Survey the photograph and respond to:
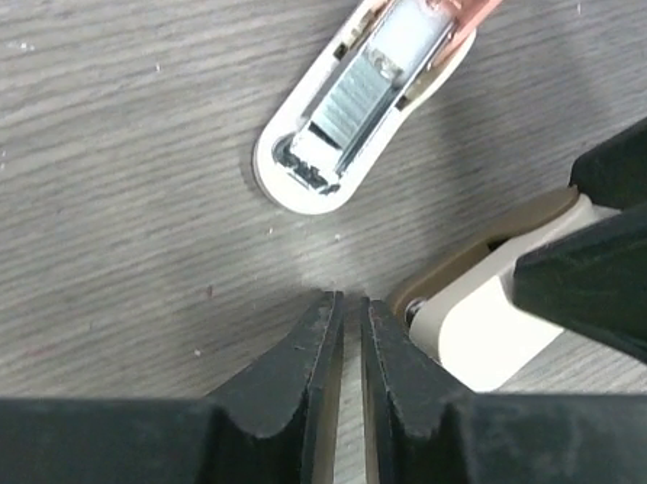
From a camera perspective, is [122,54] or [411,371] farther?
[122,54]

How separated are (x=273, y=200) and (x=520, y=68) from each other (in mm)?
87

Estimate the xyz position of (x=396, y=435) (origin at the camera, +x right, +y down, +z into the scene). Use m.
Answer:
(0.009, 0.025, 0.072)

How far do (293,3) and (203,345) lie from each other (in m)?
0.092

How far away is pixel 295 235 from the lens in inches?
5.91

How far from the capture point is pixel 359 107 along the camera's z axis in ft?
0.447

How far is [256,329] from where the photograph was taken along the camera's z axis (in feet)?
0.483

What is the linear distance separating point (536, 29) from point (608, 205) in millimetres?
60

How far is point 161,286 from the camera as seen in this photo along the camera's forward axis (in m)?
0.141

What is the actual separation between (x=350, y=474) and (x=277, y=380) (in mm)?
78

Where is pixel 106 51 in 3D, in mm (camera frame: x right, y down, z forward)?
(-52, -46, 138)

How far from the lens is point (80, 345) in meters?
0.136

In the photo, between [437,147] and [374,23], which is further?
[437,147]

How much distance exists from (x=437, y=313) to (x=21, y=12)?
0.119 metres

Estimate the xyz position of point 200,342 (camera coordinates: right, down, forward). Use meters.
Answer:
(-0.030, 0.025, 0.144)

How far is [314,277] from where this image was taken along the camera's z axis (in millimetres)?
152

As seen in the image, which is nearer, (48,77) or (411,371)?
(411,371)

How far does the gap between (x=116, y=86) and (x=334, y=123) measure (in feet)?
0.175

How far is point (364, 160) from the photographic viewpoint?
144mm

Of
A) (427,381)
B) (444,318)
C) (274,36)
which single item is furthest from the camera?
(274,36)

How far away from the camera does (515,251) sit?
140mm

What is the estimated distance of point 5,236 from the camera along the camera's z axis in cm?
13.2

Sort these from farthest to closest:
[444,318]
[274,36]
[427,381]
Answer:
[274,36], [444,318], [427,381]
